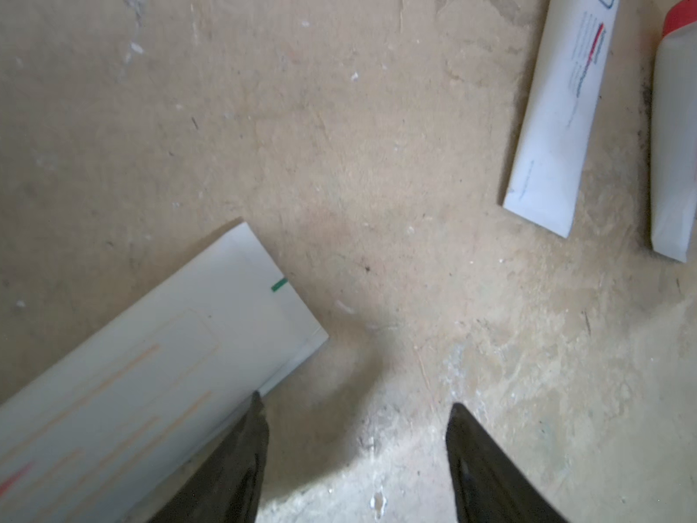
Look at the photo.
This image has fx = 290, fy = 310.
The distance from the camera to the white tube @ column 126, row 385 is 3.7 inches.
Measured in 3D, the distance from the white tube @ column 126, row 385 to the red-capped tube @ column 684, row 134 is 12.4 inches.
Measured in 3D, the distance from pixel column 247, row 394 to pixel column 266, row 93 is 4.1 inches.
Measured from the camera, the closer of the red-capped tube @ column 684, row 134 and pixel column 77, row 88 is pixel column 77, row 88.
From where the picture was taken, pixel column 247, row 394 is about 4.1 inches away.
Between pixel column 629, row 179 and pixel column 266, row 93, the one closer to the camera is pixel column 266, row 93.
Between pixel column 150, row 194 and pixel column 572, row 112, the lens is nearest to pixel column 150, row 194.
